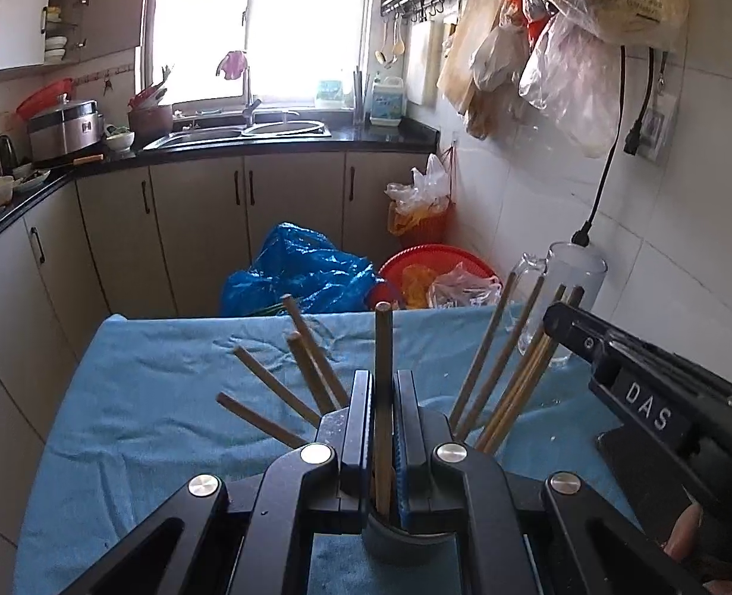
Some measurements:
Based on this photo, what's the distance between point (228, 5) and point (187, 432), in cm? I get 191.1cm.
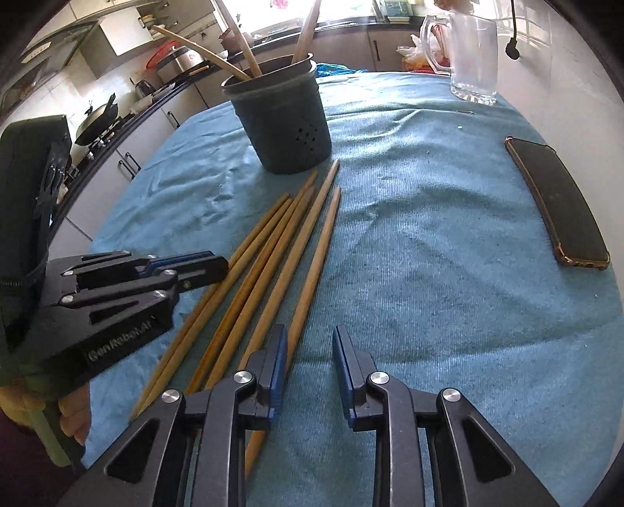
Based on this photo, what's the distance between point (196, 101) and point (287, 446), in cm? I get 172.7cm.
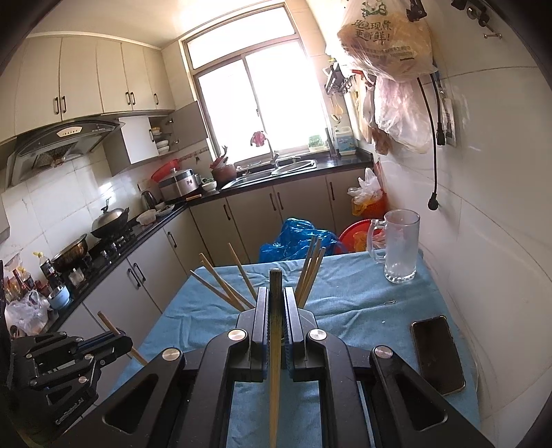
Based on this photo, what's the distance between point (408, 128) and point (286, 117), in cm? I get 154.4cm.
